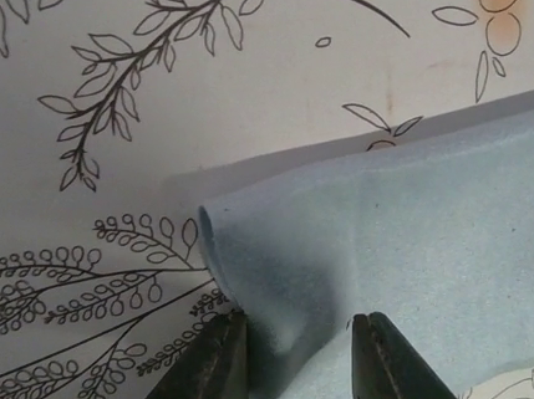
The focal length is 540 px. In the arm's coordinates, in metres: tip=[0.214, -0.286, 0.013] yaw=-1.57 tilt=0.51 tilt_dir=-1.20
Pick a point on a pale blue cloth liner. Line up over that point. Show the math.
Pale blue cloth liner: pixel (493, 231)
Spot straight below the gripper: (285, 325)
Offset right in the picture ≈ 0.051 m
Offset up in the picture ≈ 0.008 m
Picture right, in the arm's axes = (cos(yaw), sin(yaw)) = (cos(-1.57), sin(-1.57)) = (0.001, -1.000)
Picture up, in the arm's axes = (-sin(yaw), cos(yaw)) = (1.000, 0.001)
Move = offset right × picture right + offset up × picture up = 0.051 × (0.001, -1.000) + 0.008 × (1.000, 0.001) = (0.008, -0.051) m
Goal = tip + move = (0.214, -0.286) + (0.008, -0.051) = (0.222, -0.337) m
Distance to move = √(0.008² + (-0.051)²) = 0.052 m
Lined up to begin with (within 0.02 m)? 0.052 ≥ 0.02, so no
